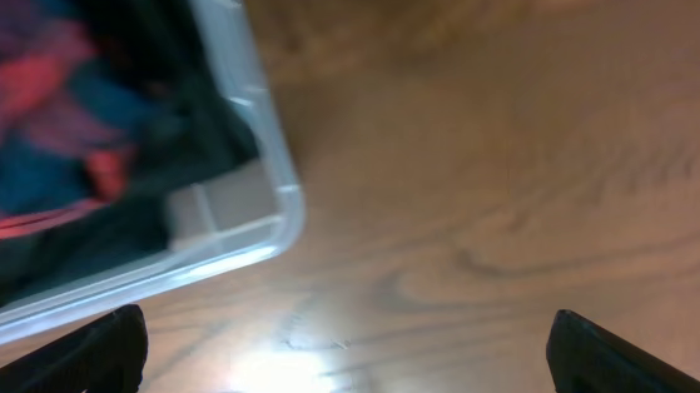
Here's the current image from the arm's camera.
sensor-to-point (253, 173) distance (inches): 13.8
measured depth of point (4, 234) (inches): 9.1
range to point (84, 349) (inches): 2.9
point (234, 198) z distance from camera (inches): 13.8
